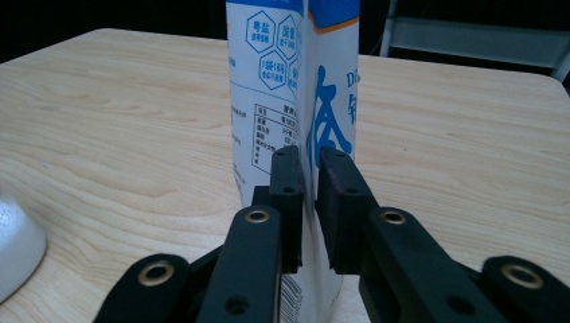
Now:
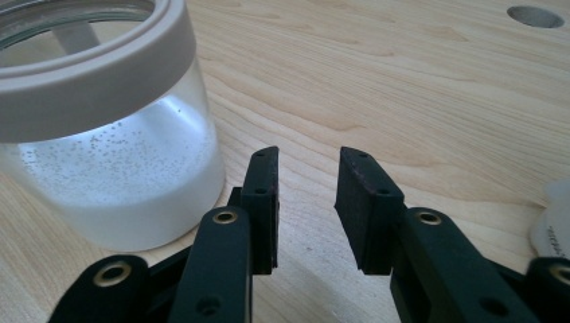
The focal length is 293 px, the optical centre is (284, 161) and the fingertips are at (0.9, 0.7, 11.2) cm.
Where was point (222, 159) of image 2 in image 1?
[47, 236]
